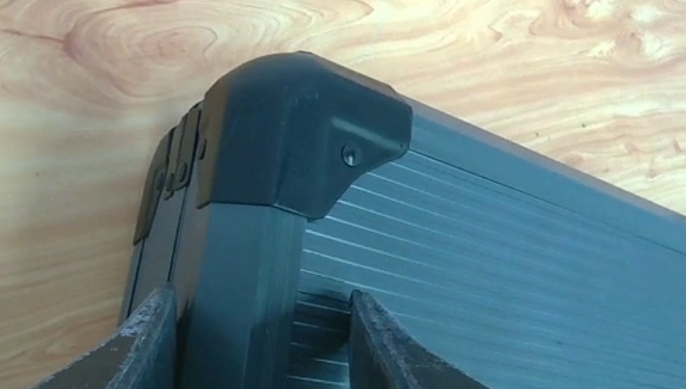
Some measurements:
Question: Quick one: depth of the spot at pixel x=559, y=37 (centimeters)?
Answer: I'd estimate 38.4 cm.

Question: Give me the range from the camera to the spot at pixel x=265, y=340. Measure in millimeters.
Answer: I'd estimate 123 mm.

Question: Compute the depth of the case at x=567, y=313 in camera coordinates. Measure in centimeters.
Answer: I'd estimate 18.5 cm.

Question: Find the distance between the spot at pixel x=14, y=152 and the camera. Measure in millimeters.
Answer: Its depth is about 201 mm.

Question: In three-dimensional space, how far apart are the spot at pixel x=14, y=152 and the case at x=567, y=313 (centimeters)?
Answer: About 18.8 cm apart.

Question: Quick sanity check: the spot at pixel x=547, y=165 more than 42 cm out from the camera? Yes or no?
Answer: no

